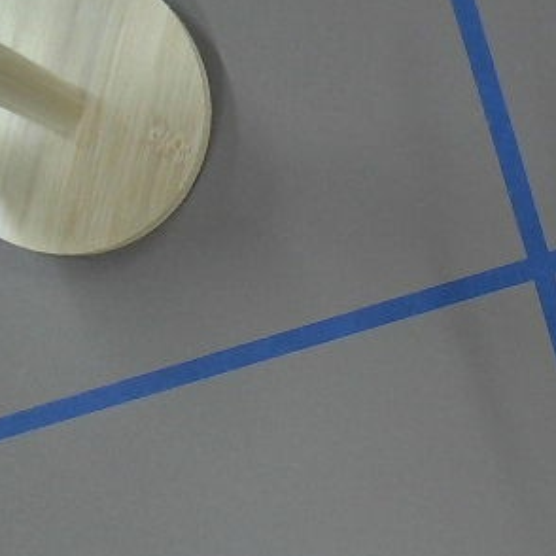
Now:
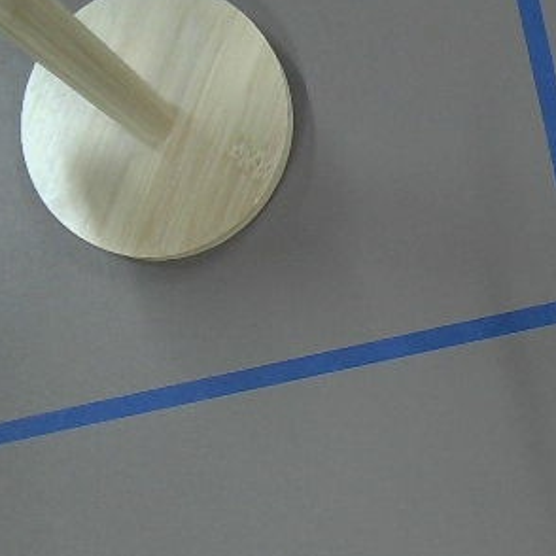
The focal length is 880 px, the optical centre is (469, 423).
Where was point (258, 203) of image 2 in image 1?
[182, 187]
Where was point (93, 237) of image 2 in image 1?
[14, 236]
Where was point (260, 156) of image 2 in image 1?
[179, 136]
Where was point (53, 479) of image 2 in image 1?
[8, 487]
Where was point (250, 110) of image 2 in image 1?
[163, 88]
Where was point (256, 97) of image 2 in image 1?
[167, 73]
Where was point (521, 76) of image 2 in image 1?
[446, 28]
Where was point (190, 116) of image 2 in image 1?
[99, 99]
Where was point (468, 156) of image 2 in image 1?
[398, 118]
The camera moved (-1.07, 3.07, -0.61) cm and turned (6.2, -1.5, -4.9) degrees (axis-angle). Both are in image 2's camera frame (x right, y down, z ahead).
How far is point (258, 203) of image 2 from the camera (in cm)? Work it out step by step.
Match in image 1: (182, 187)
Lens distortion: small
Corrected for the turn = (182, 187) rotated by (-6.2, 1.5, 4.9) degrees = (230, 266)
Parallax in y = 266 − 203 = 63 px
Pixels from centre = 266 − 423 = -157 px
Depth = (focal length × move down − pixels from centre × move ahead) / parallax = (880 × 3.07 − (-157) × (-0.61)) / 63 = (2701.6 − 95.77) / 63 = 2605.83 / 63 = 41.4 cm
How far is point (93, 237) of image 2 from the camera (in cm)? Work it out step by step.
Match in image 1: (14, 236)
Lens distortion: small
Corrected for the turn = (14, 236) rotated by (-6.2, 1.5, 4.9) degrees = (64, 300)
Parallax in y = 300 − 237 = 63 px
Pixels from centre = 300 − 423 = -123 px
Depth = (focal length × move down − pixels from centre × move ahead) / parallax = (880 × 3.07 − (-123) × (-0.61)) / 63 = (2701.6 − 75.03) / 63 = 2626.57 / 63 = 41.7 cm
